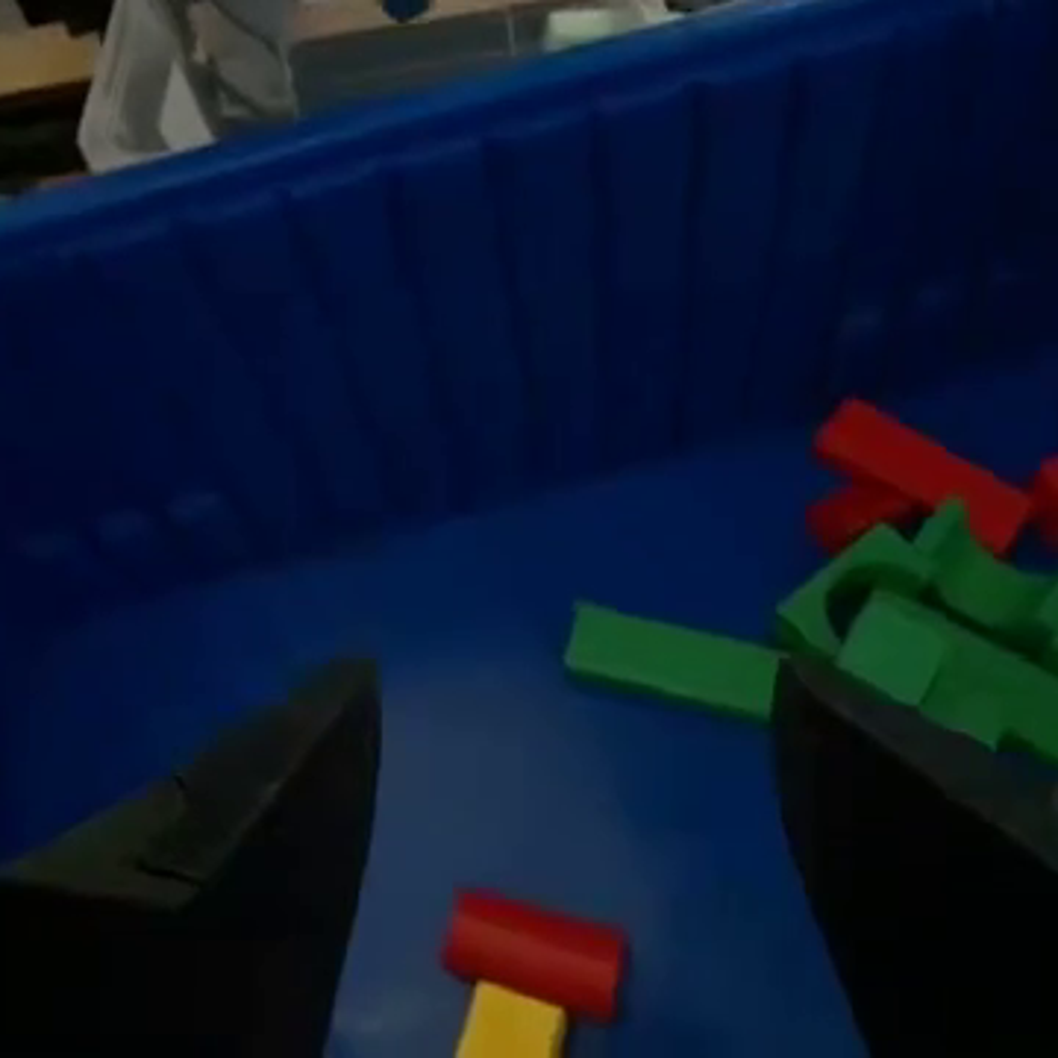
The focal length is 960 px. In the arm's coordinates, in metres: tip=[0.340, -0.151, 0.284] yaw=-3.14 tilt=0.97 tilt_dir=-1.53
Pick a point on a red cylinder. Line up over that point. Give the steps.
Red cylinder: pixel (536, 950)
Spot straight below the gripper: (561, 1017)
Offset right in the image ≈ -0.007 m
Offset up in the image ≈ 0.020 m
Image right, in the arm's axes = (cos(yaw), sin(yaw)) = (cos(-3.14), sin(-3.14)) = (-1.000, -0.002)
Image up, in the arm's axes = (-sin(yaw), cos(yaw)) = (0.002, -1.000)
Move = offset right * image right + offset up * image up = -0.007 * (-1.000, -0.002) + 0.020 * (0.002, -1.000) = (0.007, -0.020) m
Goal = tip + move = (0.340, -0.151) + (0.007, -0.020) = (0.347, -0.171) m
Length of the move = sqrt(0.007^2 + (-0.020)^2) = 0.021 m
Lined up already (within 0.02 m)? 0.021 >= 0.02, so no
